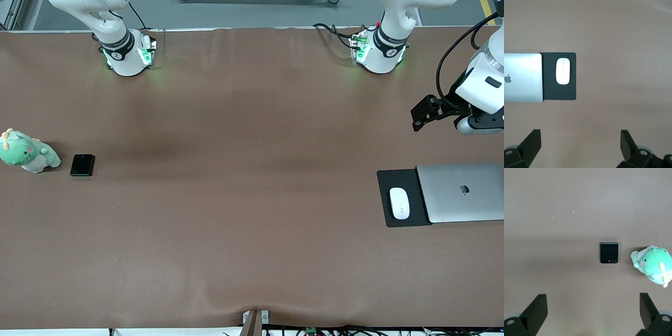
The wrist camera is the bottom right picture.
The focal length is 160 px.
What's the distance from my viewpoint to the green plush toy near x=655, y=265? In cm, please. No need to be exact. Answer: 46 centimetres.
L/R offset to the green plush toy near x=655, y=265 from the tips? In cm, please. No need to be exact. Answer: Right 17 centimetres.
